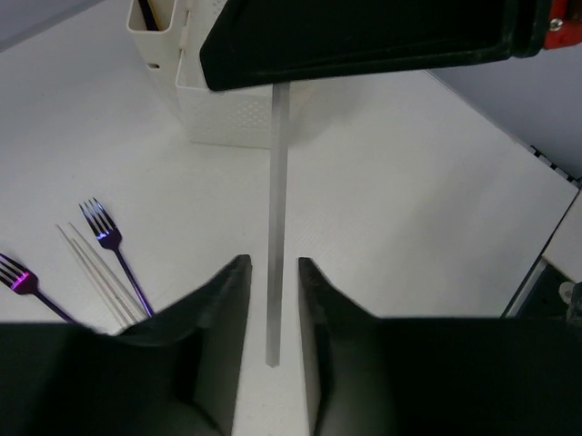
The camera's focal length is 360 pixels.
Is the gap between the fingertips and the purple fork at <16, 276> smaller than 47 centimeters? yes
